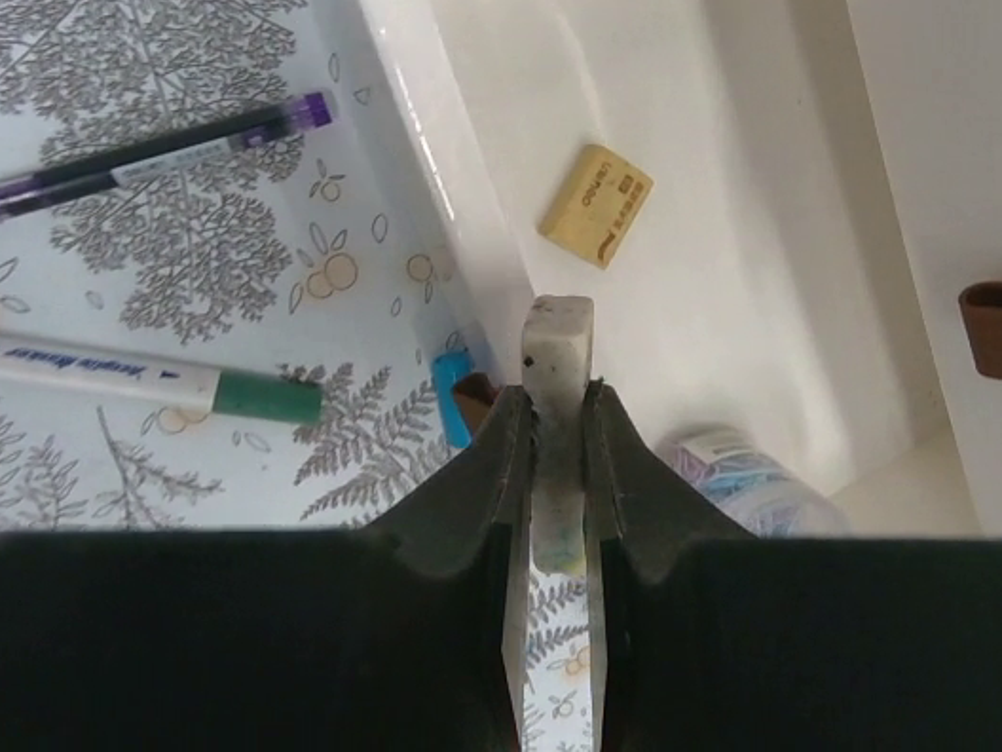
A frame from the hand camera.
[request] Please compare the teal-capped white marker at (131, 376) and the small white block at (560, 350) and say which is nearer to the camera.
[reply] The small white block is in front.
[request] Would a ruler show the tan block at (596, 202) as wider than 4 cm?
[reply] No
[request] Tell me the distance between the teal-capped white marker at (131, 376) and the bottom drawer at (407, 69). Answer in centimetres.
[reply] Around 12.7 cm, point to point.
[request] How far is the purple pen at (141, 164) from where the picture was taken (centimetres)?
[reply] 19.5 cm or so.
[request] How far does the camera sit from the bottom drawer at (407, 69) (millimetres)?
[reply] The camera is 149 mm from the bottom drawer at (407, 69).
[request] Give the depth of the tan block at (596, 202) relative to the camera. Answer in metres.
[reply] It's roughly 0.225 m from the lens.
